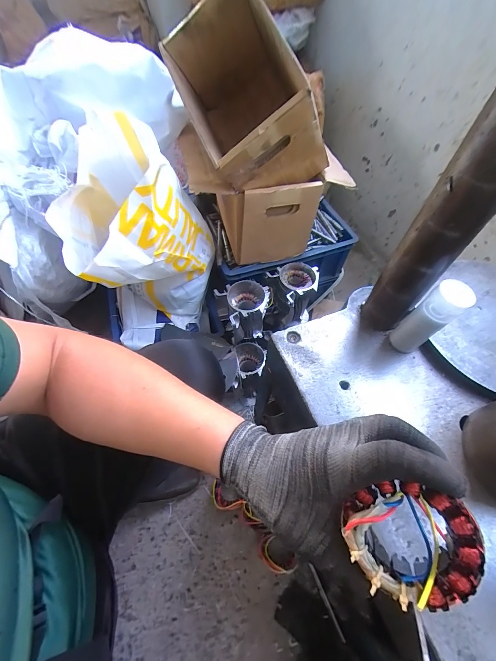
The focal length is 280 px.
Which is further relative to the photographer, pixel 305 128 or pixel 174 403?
pixel 305 128

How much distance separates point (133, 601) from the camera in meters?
0.601

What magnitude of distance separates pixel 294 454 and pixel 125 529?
652 millimetres

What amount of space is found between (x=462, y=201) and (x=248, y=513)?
692 mm

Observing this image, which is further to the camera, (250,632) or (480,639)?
(250,632)

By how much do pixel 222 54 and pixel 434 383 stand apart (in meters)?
0.762

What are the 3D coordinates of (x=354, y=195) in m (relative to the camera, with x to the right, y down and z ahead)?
(0.457, -0.579, 1.219)

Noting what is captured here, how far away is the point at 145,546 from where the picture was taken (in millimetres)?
650

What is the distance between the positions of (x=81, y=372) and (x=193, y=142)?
573mm

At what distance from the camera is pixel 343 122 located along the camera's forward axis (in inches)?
44.54

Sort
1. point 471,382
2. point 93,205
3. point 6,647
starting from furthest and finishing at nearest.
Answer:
point 93,205 → point 471,382 → point 6,647

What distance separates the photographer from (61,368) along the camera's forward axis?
0.288m

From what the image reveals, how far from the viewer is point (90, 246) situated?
54.4cm

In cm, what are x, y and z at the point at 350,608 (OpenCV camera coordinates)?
(17.1, 46.5, 47.5)

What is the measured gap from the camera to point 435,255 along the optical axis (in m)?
0.335

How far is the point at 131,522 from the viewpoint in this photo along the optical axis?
2.204ft

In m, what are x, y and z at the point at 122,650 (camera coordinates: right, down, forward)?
(-0.249, 0.637, 0.566)

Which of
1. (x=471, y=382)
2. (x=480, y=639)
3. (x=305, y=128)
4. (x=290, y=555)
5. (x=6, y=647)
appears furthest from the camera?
(x=290, y=555)

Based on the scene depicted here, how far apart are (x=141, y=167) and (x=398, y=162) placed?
0.913 meters

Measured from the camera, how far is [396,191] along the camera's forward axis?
105.2cm

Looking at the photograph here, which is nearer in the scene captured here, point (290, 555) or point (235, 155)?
point (235, 155)

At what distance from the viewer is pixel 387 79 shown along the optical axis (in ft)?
3.049

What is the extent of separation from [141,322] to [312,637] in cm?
79.4
